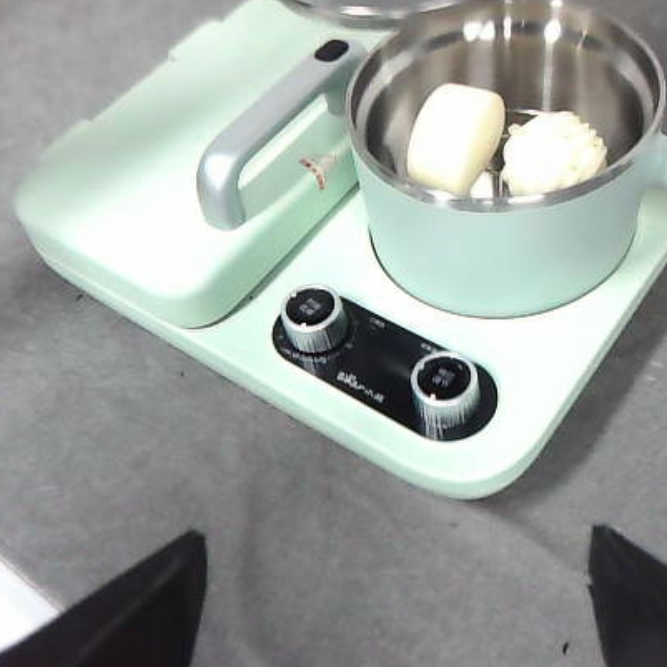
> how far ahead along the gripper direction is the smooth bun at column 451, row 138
30.2 cm in the pointing direction.
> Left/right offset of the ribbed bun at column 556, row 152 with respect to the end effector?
7.9 cm right.
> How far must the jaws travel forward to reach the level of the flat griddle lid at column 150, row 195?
34.0 cm more.
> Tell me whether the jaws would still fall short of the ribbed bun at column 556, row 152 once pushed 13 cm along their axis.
yes
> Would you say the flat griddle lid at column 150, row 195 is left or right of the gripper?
Easy: left.
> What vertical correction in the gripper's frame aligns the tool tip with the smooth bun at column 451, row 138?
It's 4.5 cm up.
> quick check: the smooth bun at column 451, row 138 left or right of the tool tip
Right, no doubt.
